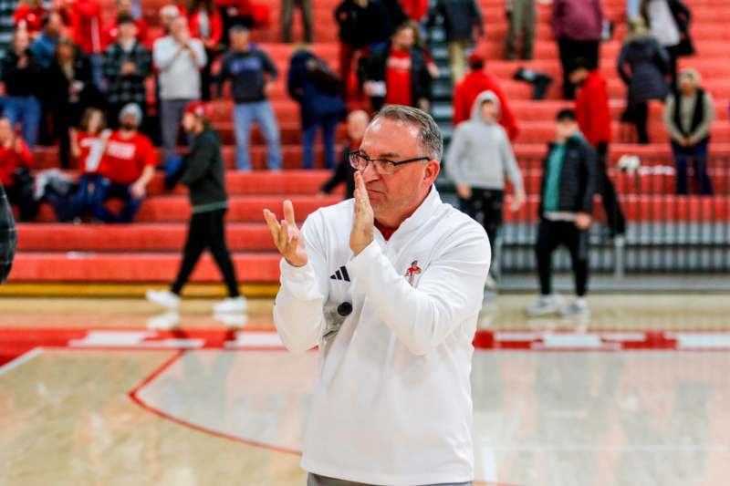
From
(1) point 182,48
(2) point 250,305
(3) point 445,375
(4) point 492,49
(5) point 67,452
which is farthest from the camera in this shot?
(4) point 492,49

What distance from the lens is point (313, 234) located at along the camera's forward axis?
2.74 metres

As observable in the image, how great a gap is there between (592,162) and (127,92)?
227 inches

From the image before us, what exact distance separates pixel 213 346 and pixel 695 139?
639 cm

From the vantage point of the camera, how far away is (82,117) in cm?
1202

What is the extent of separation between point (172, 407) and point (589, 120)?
276 inches

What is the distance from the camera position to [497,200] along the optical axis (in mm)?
9938

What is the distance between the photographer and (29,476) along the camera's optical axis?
4832mm

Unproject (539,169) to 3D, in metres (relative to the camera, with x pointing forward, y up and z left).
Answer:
(12.27, 0.85, -2.01)

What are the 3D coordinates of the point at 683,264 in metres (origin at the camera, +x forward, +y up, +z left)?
(11.27, -0.23, -3.35)

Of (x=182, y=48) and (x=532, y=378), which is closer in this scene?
(x=532, y=378)

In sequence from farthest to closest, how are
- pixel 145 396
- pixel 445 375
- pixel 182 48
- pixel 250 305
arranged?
pixel 182 48 > pixel 250 305 > pixel 145 396 > pixel 445 375

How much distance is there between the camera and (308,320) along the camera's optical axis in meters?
2.53

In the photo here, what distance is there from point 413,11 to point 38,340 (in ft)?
23.7

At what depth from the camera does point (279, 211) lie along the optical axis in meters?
11.6

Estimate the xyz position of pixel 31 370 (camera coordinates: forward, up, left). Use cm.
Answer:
(714, -85, 223)

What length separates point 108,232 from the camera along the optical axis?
11516mm

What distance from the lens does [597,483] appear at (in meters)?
4.79

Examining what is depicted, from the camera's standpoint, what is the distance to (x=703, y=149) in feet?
39.2

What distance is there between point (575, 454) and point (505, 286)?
569cm

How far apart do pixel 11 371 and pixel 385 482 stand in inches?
204

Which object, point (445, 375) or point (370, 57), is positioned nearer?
point (445, 375)

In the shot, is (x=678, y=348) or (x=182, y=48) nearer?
(x=678, y=348)
